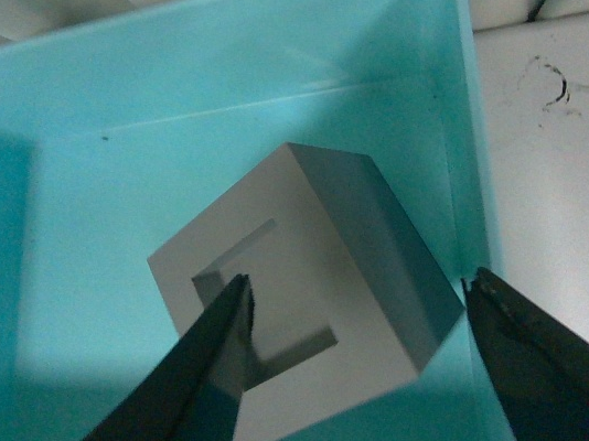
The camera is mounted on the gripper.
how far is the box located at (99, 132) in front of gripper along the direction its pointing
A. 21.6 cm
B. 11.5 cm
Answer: A.
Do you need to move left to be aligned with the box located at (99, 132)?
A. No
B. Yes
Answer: B.
